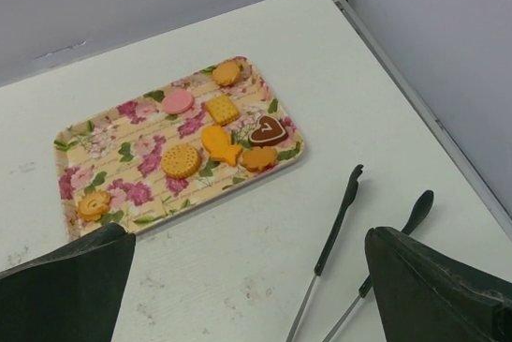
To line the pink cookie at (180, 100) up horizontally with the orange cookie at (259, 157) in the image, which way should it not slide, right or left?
left

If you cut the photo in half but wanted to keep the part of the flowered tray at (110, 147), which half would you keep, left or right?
left

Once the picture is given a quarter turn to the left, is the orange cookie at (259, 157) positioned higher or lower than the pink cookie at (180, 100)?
higher

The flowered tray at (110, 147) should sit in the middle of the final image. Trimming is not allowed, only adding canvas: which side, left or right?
left

